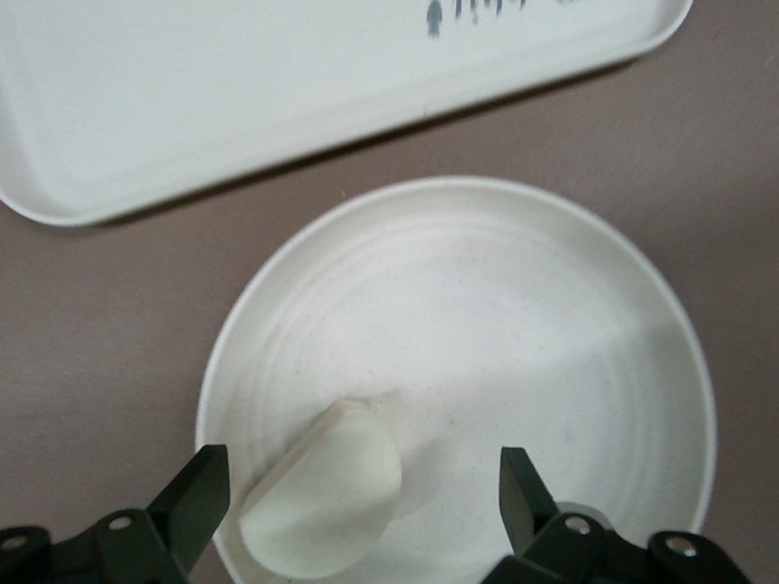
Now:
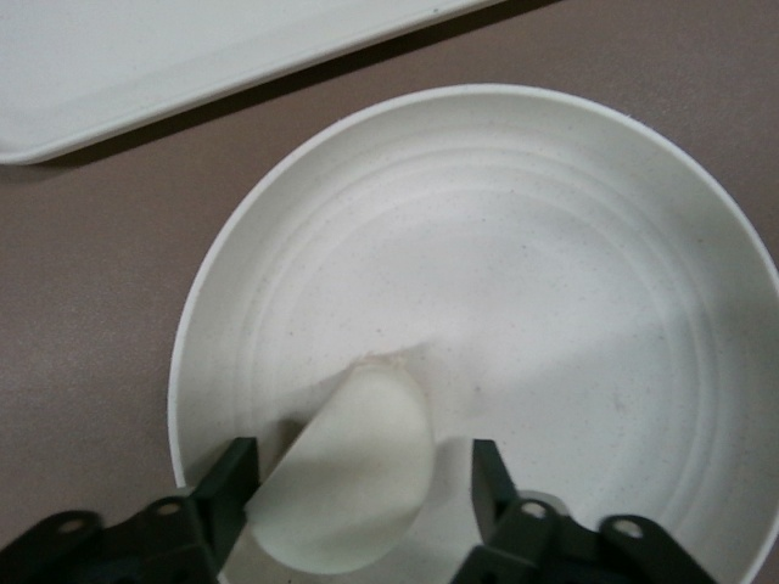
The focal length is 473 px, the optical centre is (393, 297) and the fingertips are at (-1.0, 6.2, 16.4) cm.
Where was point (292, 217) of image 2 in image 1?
[302, 277]
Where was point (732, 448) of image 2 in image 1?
[660, 476]
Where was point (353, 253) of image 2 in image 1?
[351, 306]
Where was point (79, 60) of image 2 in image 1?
[130, 140]
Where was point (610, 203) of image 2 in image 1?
[565, 270]
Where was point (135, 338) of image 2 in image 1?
[165, 371]
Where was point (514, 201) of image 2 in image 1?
[486, 266]
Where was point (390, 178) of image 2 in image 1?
[383, 245]
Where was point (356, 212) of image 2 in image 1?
[354, 272]
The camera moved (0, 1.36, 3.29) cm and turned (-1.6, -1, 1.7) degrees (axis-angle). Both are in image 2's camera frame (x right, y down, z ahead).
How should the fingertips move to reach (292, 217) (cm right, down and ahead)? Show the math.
In image 1: (302, 277)
Lens distortion: small
Corrected for the turn = (302, 277) rotated by (1.6, 1, -1.7) degrees = (310, 266)
Parallax in y = 266 - 217 = 49 px
Pixels from centre = 266 - 297 = -31 px
Depth = (focal length * move down - pixels from centre * move ahead) / parallax = (473 * 1.36 - (-31) * 3.29) / 49 = (643.28 - (-101.99)) / 49 = 745.27 / 49 = 15.2 cm
Right of the camera = (x - centre x) * depth / focal length = (292 - 393) * 15.2 / 473 = -3.2 cm
Down from the camera = (y - centre y) * depth / focal length = (217 - 297) * 15.2 / 473 = -2.6 cm
From the fingertips = (right, down, depth) - fingertips = (-3.2, -2.6, 15.2) - (-1.0, 6.2, 16.4) = (-2.2, -8.8, -1.2) cm
If I closed now, would that point be between the fingertips? no
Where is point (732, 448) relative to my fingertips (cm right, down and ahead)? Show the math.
In image 1: (660, 476)
Lens distortion: small
Corrected for the turn = (660, 476) rotated by (1.6, 1, -1.7) degrees = (673, 455)
Parallax in x = 673 - 732 = -59 px
Pixels from centre = 673 - 393 = 280 px
Depth = (focal length * move right - pixels from centre * move ahead) / parallax = (473 * 0 - 280 * 3.29) / (-59) = (0 - 921.2) / (-59) = -921.2 / (-59) = 15.6 cm
Right of the camera = (x - centre x) * depth / focal length = (732 - 393) * 15.6 / 473 = 11.2 cm
Down from the camera = (y - centre y) * depth / focal length = (448 - 297) * 15.6 / 473 = 5.0 cm
From the fingertips = (right, down, depth) - fingertips = (11.2, 5.0, 15.6) - (-1.0, 6.2, 16.4) = (12.2, -1.2, -0.8) cm
If I closed now, would that point be between the fingertips? no
